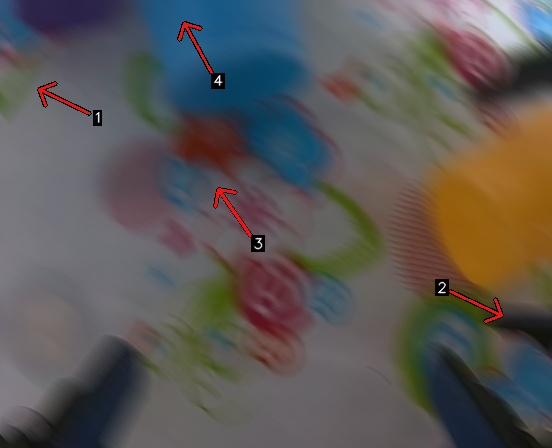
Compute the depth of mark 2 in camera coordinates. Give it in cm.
12.1 centimetres

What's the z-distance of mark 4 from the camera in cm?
10.5 centimetres

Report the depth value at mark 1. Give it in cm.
14.1 centimetres

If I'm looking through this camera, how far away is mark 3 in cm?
14.5 centimetres

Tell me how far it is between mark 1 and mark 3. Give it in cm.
10.2 centimetres

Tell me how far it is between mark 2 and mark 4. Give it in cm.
15.4 centimetres

